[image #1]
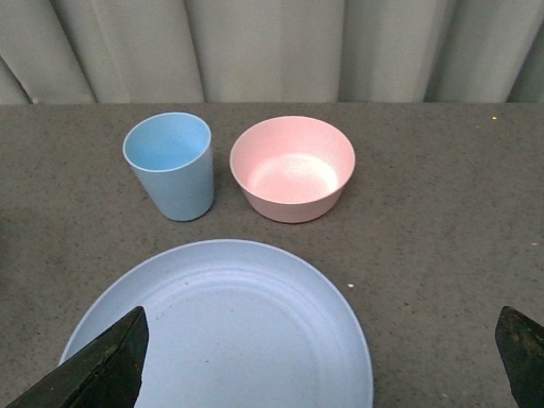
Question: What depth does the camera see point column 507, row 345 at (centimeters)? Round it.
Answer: ~9 centimeters

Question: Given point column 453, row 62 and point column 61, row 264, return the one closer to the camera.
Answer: point column 61, row 264

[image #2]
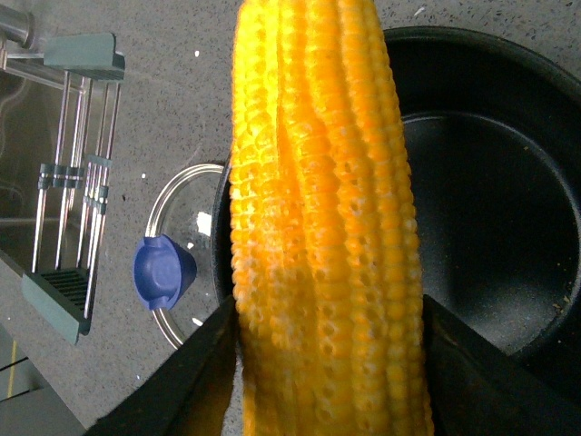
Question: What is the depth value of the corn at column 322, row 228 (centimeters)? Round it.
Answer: ~8 centimeters

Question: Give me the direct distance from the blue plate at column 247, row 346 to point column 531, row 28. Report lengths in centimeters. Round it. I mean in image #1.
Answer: ~45 centimeters

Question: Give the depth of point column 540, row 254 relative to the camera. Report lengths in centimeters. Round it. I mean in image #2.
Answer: ~17 centimeters

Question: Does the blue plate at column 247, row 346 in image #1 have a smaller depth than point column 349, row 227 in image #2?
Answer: no

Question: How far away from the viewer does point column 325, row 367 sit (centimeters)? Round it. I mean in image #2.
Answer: ~8 centimeters

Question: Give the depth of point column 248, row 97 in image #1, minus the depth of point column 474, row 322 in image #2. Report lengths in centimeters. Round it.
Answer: 36 centimeters

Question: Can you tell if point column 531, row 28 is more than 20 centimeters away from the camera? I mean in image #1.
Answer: yes

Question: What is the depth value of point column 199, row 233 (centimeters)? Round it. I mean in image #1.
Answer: ~41 centimeters

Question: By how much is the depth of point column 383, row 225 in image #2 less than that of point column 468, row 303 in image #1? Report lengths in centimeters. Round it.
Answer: 27 centimeters

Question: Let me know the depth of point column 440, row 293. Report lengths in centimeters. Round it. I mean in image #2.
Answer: ~19 centimeters

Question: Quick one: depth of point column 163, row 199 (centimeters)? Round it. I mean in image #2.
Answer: ~32 centimeters

